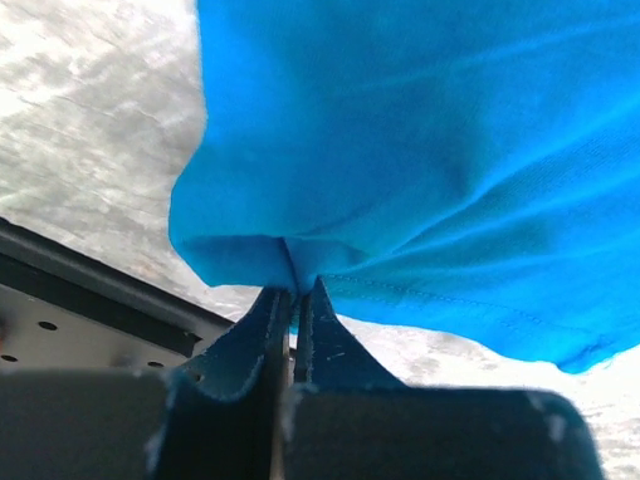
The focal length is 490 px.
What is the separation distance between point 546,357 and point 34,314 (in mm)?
177

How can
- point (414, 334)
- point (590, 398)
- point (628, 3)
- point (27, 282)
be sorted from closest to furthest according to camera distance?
1. point (628, 3)
2. point (27, 282)
3. point (414, 334)
4. point (590, 398)

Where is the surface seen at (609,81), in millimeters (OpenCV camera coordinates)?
(55, -30, 92)

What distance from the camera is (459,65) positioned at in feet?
0.303

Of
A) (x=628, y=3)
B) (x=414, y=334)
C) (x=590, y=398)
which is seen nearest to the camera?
(x=628, y=3)

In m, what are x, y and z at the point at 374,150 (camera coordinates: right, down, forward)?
(0.012, -0.020, 0.110)

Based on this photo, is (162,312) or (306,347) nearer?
(306,347)

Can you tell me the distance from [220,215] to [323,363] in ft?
0.186

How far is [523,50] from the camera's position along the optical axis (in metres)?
0.090

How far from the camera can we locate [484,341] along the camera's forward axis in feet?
0.551

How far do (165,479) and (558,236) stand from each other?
11.5cm

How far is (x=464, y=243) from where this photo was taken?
0.131 m

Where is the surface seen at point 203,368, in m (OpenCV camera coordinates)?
(-0.019, 0.021, 0.080)

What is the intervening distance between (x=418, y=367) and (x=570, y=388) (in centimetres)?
7.1

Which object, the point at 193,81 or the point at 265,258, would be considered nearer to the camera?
the point at 193,81

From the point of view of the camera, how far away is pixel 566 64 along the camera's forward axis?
91mm

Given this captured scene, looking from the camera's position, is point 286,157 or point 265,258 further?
point 265,258

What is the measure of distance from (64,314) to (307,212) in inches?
3.68

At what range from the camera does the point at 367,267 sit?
0.140 m

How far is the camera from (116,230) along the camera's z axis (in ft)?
0.452

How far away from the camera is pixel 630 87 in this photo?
0.092m

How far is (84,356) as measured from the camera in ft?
0.607

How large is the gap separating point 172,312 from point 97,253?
0.113 ft
